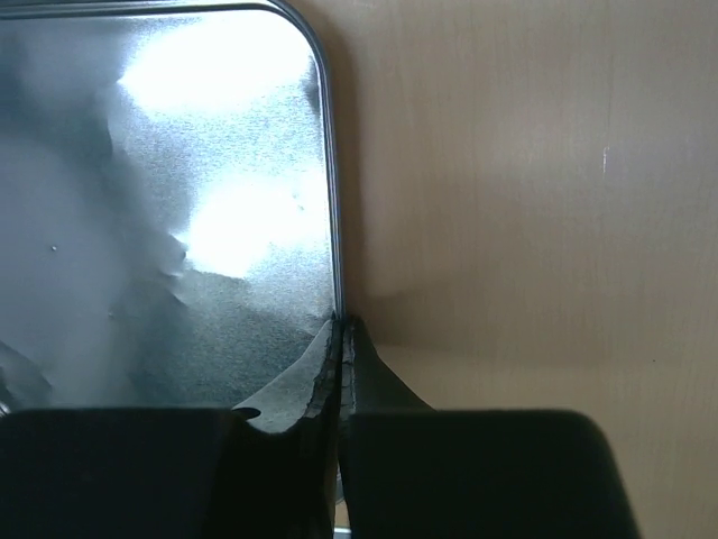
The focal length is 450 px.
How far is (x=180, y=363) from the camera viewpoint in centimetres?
16.4

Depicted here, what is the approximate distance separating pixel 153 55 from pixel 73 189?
53mm

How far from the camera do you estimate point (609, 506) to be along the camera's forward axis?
0.03 metres

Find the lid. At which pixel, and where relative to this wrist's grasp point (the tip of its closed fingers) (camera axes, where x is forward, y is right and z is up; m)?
(226, 226), offset (-0.008, -0.038, 0.034)

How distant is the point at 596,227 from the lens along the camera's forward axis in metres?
0.12

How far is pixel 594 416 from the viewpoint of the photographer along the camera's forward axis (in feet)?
0.50

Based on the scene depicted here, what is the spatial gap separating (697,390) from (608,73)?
10.4cm

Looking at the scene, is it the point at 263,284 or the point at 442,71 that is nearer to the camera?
the point at 442,71

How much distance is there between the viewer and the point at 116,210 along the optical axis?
0.14m

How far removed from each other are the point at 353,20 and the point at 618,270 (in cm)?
9.9

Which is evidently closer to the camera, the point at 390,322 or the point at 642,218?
the point at 642,218

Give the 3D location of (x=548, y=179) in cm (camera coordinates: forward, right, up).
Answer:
(11.8, 5.0, 2.5)

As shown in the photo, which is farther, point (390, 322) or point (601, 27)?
point (390, 322)

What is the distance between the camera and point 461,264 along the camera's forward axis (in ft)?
0.44

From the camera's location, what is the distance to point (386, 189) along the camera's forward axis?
129 mm

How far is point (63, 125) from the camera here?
0.445 ft

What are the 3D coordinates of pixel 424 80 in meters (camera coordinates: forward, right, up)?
(0.113, 0.016, 0.049)

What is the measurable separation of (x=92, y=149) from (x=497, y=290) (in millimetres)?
134
